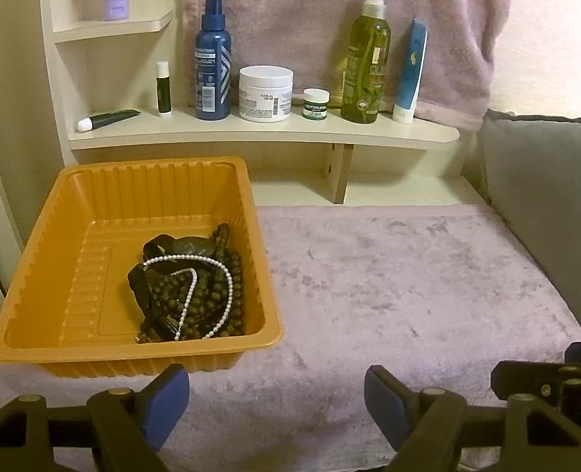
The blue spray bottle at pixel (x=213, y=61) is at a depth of 16.5 inches.
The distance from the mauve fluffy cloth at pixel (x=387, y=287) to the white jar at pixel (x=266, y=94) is 9.8 inches.
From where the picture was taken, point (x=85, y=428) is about 3.0 inches away.
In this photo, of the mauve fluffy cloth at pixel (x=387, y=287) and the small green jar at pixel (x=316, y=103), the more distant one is the small green jar.
